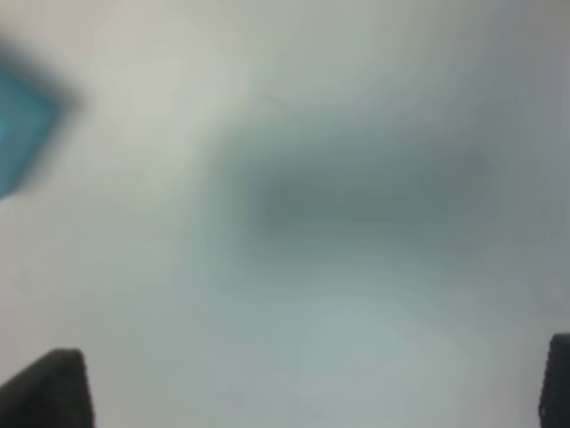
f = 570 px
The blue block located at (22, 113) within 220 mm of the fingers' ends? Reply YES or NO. YES.
